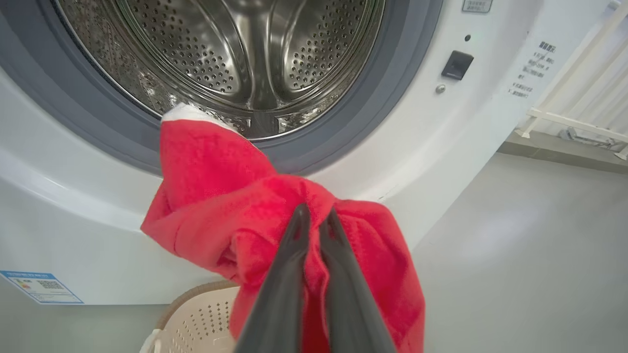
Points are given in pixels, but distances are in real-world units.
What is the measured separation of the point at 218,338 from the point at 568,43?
1.727 ft

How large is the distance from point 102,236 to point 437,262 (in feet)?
2.121

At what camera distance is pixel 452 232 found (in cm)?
68.1

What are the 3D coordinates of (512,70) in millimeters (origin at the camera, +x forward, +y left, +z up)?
(190, -162, 82)

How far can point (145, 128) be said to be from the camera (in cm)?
22.8

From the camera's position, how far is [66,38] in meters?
0.181

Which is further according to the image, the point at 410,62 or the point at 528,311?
the point at 528,311

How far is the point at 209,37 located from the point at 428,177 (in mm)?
443

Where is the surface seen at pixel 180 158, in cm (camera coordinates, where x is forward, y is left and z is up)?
(19.3, 10.8, 1.0)

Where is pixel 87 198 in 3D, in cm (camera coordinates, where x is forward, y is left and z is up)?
(22.7, 22.1, -2.7)

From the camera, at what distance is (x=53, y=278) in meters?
0.294

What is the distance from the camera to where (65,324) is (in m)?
0.338

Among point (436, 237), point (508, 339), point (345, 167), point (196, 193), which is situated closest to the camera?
point (196, 193)

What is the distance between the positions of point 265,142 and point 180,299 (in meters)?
0.223

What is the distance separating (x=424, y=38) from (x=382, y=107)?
6.0cm

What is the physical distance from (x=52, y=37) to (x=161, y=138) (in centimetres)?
10.5

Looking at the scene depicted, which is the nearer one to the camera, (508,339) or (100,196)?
(100,196)

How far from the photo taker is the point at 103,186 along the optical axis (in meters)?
0.226

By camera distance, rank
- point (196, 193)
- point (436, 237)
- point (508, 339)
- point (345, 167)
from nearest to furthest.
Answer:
point (196, 193), point (345, 167), point (508, 339), point (436, 237)

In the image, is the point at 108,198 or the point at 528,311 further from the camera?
the point at 528,311

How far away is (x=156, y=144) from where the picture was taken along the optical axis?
0.223 metres

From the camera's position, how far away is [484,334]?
469mm

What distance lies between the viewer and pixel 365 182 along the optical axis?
0.274m
